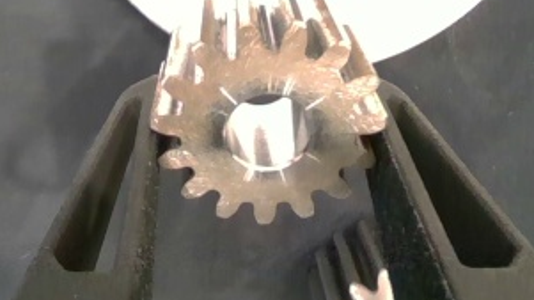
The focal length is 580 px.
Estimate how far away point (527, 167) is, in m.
0.194
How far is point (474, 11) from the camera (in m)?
0.171
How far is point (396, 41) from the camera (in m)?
0.167
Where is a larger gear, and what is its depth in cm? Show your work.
Position in the image: (254, 153)
Edge pixels: (151, 125), (377, 86)
Size in the image = √((377 − 151)² + (125 − 86)²) = 229 px
Real size ≈ 3.8 cm
Depth = focal length × real size ÷ size in the image = 580 × 3.8 ÷ 229 = 9.6 cm
